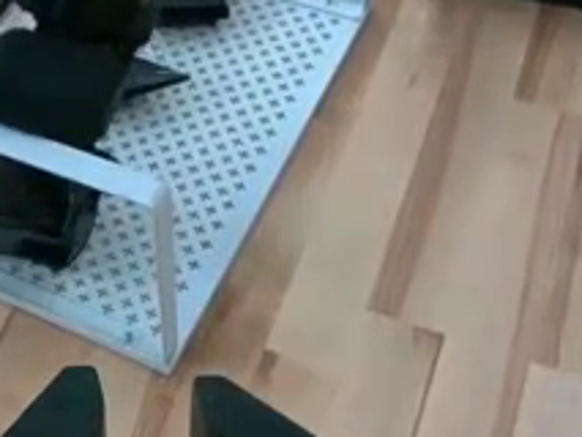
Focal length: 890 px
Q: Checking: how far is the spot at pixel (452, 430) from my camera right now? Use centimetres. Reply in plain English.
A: The spot at pixel (452, 430) appears at a camera distance of 47.9 centimetres.
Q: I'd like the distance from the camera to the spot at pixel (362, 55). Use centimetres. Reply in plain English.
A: The distance between the lens and the spot at pixel (362, 55) is 63.3 centimetres.
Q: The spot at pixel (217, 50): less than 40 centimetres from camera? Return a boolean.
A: false
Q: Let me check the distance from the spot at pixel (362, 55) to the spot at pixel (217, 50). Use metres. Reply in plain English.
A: Measured in 3D, the distance from the spot at pixel (362, 55) to the spot at pixel (217, 50) is 0.097 metres.
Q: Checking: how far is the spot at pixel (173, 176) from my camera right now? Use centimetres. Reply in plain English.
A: The z-distance from the camera to the spot at pixel (173, 176) is 55.7 centimetres.
